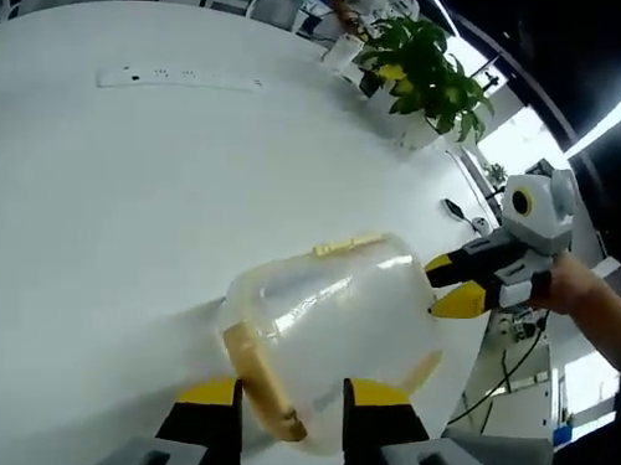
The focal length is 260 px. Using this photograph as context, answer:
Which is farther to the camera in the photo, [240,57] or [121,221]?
[240,57]

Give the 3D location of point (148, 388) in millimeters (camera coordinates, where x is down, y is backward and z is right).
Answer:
(95, -119, -100)

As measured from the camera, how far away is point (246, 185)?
258mm

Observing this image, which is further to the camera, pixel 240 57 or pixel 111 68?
pixel 240 57

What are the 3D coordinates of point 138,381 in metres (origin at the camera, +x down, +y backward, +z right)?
(0.090, -0.118, -0.106)

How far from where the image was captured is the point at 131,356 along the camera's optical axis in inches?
4.84

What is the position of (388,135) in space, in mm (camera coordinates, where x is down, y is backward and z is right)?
(-249, -622, 198)

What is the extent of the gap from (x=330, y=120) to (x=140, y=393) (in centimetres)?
49.7

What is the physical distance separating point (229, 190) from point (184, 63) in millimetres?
272

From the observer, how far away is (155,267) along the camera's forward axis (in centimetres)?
16.5

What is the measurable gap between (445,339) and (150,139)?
0.459 meters

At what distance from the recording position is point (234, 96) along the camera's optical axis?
0.337m

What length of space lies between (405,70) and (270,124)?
0.368 meters

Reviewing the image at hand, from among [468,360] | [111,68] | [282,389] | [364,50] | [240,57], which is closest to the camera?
[282,389]

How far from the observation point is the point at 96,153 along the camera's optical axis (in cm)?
17.3

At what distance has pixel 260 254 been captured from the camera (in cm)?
22.5

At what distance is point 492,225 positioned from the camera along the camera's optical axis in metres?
1.121

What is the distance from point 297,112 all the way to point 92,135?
12.61 inches

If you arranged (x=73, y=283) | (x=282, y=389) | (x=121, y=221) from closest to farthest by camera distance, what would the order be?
1. (x=282, y=389)
2. (x=73, y=283)
3. (x=121, y=221)

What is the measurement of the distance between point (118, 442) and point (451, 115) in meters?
0.752

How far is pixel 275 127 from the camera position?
1.143 feet

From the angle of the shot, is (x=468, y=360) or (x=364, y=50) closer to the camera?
(x=468, y=360)

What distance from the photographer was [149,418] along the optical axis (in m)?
0.108
